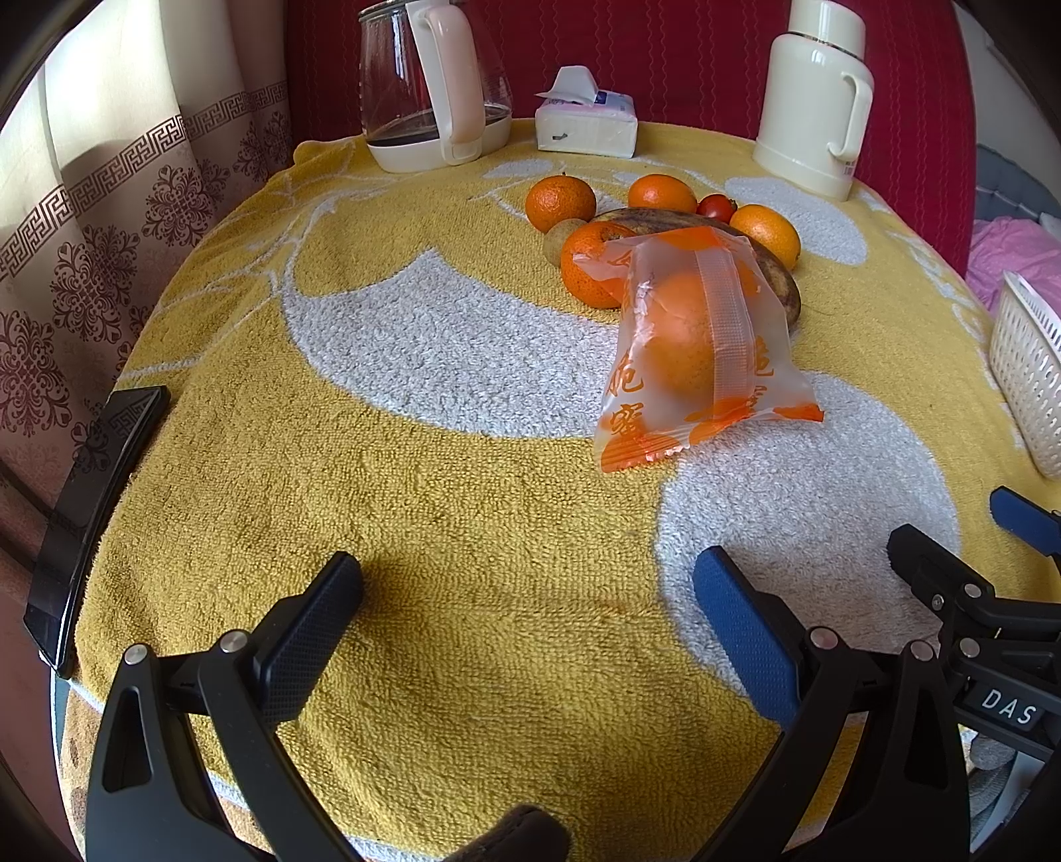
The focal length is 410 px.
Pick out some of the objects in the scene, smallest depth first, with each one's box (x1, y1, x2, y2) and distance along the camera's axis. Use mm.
orange plastic packet: [576, 227, 824, 472]; 109 mm
orange fruit: [638, 271, 715, 405]; 111 mm
orange fruit: [560, 221, 635, 309]; 152 mm
yellow towel: [77, 122, 1061, 862]; 160 mm
orange fruit: [729, 204, 801, 271]; 175 mm
brown wooden plate: [593, 208, 801, 330]; 184 mm
orange fruit: [525, 175, 597, 233]; 188 mm
orange fruit: [627, 174, 698, 213]; 195 mm
red cherry tomato: [696, 194, 737, 223]; 199 mm
white tissue pack: [535, 66, 637, 158]; 280 mm

